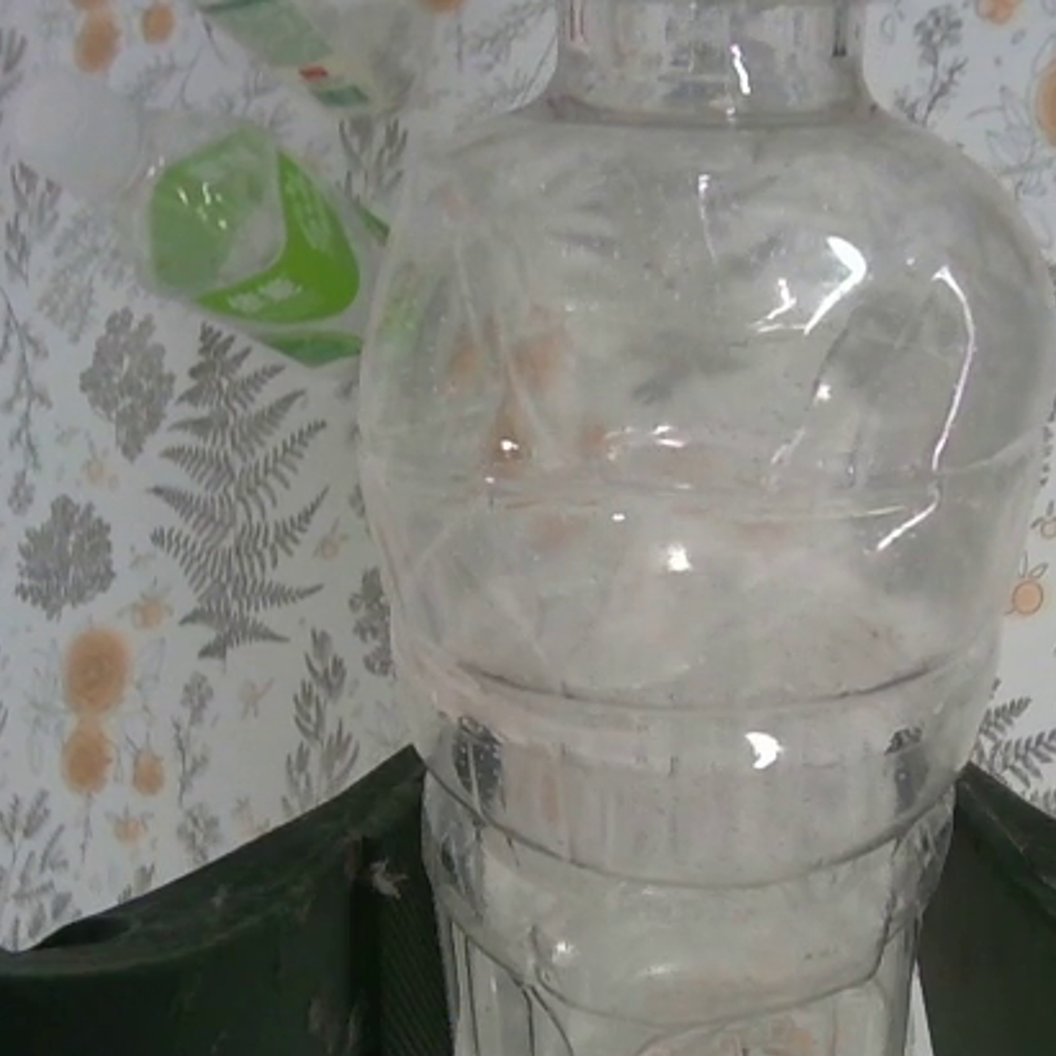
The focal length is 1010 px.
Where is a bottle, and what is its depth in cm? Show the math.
Position in the image: (229, 224)
Edge pixels: (157, 292), (241, 121)
Size in the image = sqrt((241 - 157)**2 + (292 - 121)**2) = 191 px
Real size ~ 6.3 cm
Distance = focal length * real size / size in the image = 1010 * 6.3 / 191 = 33.3 cm
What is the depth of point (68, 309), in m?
0.498
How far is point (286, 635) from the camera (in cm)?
43.9
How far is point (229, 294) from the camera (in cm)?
34.7
